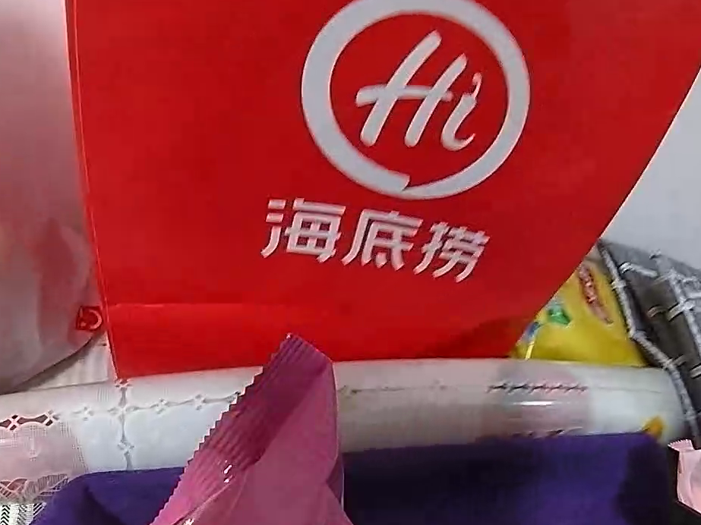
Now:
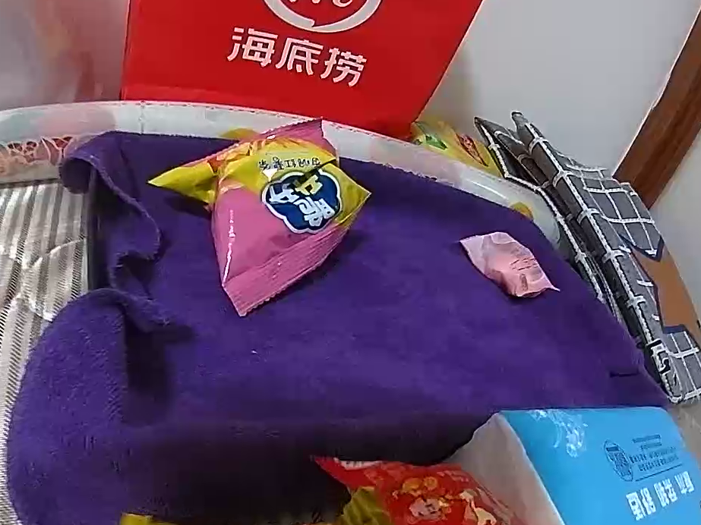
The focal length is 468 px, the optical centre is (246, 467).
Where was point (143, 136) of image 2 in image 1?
[131, 473]
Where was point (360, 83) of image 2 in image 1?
[473, 273]
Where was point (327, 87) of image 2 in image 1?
[422, 285]
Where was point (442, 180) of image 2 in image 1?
[568, 429]
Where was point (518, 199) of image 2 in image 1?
[650, 410]
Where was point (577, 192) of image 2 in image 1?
out of view
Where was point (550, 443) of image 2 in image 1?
out of view
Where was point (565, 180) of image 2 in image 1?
out of view
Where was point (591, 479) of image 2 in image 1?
out of view
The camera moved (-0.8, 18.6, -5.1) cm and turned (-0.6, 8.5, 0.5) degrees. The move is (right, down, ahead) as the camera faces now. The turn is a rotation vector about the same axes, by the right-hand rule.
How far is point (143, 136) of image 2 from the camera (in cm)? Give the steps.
Same point in image 1: (131, 473)
Lens distortion: too large to triangulate
Depth ≈ 20.6 cm
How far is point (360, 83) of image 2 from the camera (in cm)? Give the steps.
Same point in image 1: (473, 273)
Lens distortion: too large to triangulate
Depth ≈ 24.2 cm
